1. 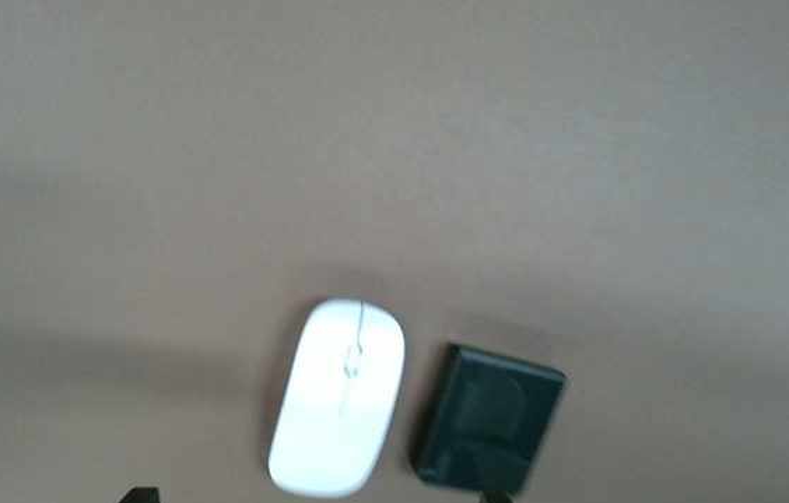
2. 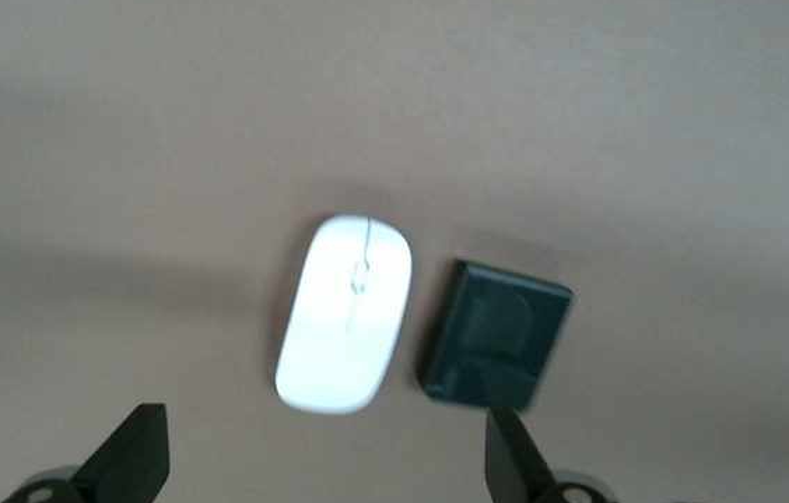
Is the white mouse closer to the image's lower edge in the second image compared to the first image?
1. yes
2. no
2.
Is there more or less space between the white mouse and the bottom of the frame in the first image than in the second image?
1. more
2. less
2.
